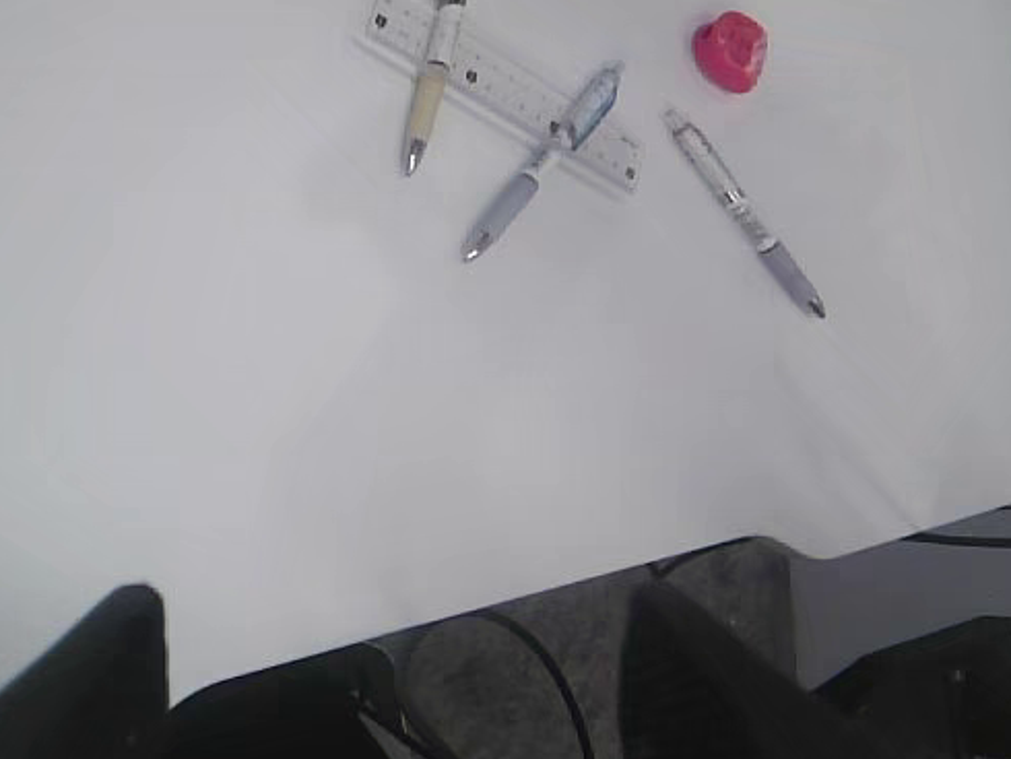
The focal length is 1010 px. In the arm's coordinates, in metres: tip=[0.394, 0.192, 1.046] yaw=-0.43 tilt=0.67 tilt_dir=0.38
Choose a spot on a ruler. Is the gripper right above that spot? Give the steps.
Ruler: at (512, 89)
Where the gripper would land: (12, 538)
Error right in the picture ≈ 0.228 m
Error up in the picture ≈ 0.217 m
Picture right, in the arm's axes = (cos(yaw), sin(yaw)) = (cos(-0.43), sin(-0.43)) = (0.909, -0.417)
Picture up, in the arm's axes = (-sin(yaw), cos(yaw)) = (0.417, 0.909)
Move = error right × picture right + error up × picture up = 0.228 × (0.909, -0.417) + 0.217 × (0.417, 0.909) = (0.298, 0.102) m
Goal = tip + move = (0.394, 0.192) + (0.298, 0.102) = (0.692, 0.294) m
Length of the move = √(0.298² + 0.102²) = 0.315 m
Lined up (within 0.02 m)? 0.315 ≥ 0.02, so no
